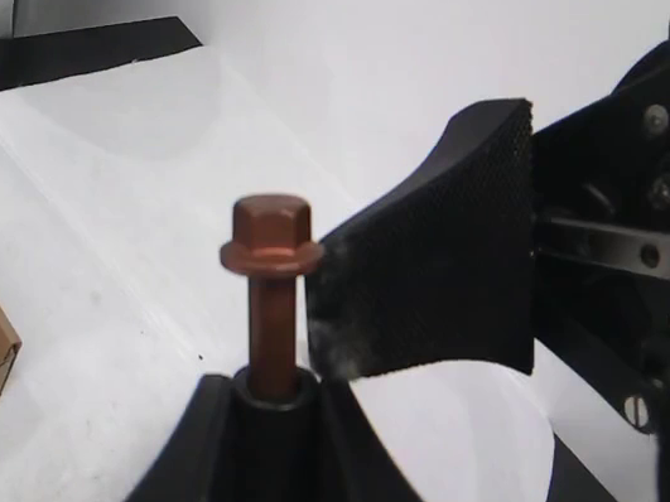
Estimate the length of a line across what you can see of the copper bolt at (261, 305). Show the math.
True size ≈ 3.1 cm
Opposite edges: (247, 384), (282, 195)
Size in pixels = √((282 - 247)² + (384 - 195)²) = 192 px
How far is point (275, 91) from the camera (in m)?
0.590
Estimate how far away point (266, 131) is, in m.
0.601
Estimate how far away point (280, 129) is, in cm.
60.6
